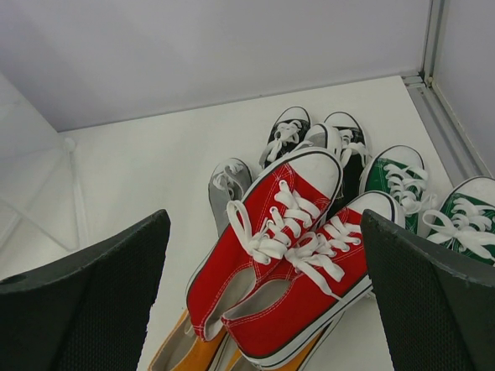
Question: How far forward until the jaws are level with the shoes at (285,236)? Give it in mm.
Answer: Roughly 96 millimetres.

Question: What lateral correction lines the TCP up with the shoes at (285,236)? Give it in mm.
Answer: Right 23 millimetres.

